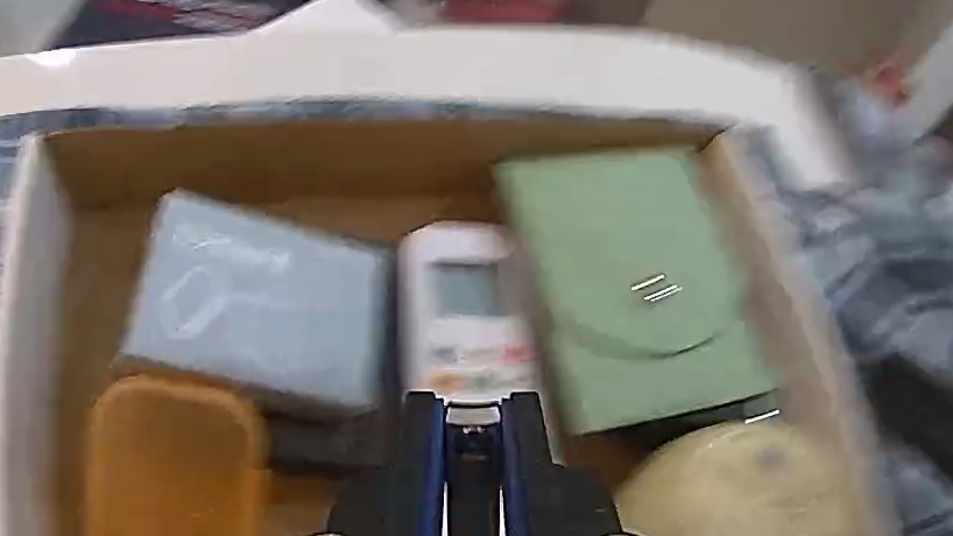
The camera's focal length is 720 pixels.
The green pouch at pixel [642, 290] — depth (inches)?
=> 8.5 in
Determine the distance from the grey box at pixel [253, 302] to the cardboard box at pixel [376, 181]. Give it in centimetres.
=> 7.5 cm
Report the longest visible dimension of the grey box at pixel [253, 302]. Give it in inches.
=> 2.5 in
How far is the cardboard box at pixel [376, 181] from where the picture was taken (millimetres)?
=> 236 mm
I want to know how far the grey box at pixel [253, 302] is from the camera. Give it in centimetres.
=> 17.4 cm
